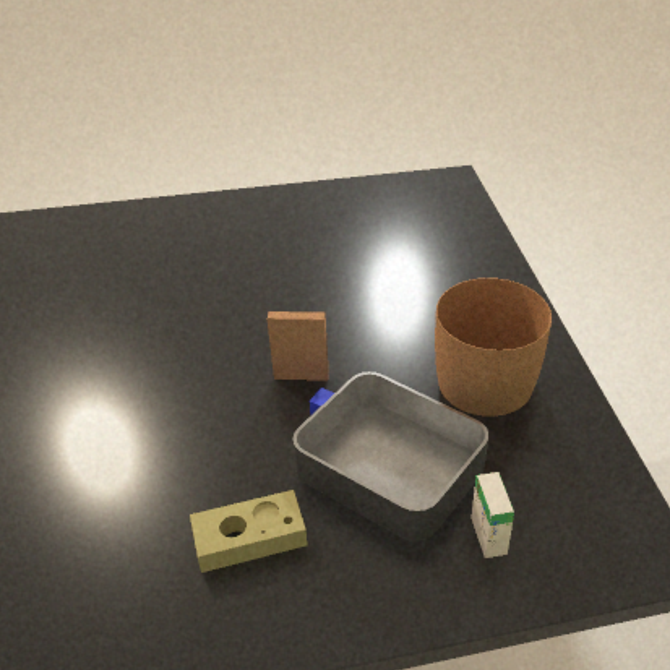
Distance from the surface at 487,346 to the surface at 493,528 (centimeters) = 35 cm
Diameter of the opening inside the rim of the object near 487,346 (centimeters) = 14 cm
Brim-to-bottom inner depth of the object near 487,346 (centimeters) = 12 cm
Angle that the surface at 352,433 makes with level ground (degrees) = 0 degrees
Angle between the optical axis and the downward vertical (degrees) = 50 degrees
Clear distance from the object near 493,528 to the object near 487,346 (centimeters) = 15 cm
